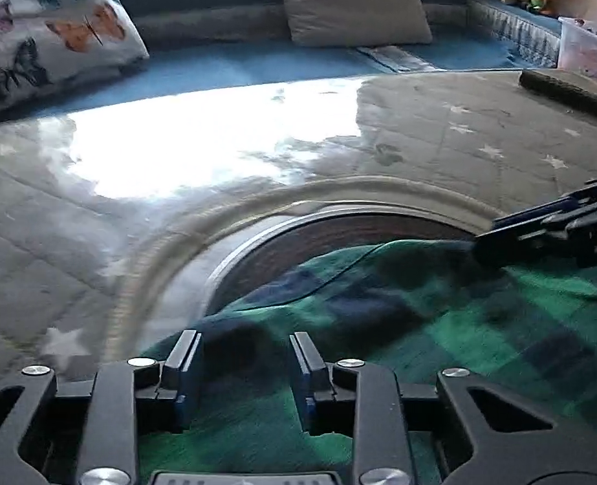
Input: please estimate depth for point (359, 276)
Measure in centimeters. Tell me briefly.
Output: Relative to the camera, point (359, 276) sits at a depth of 25.6 centimeters.
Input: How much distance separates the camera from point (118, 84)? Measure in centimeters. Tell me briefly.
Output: Point (118, 84) lies at roughly 132.4 centimeters from the camera.
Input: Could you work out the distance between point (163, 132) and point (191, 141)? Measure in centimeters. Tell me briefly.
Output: Measured in 3D, the distance from point (163, 132) to point (191, 141) is 3.2 centimeters.
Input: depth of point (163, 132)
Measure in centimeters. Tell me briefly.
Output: Looking through the camera, point (163, 132) is about 40.3 centimeters away.
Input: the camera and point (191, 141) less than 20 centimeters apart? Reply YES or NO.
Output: NO
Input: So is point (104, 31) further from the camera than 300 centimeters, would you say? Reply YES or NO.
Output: NO
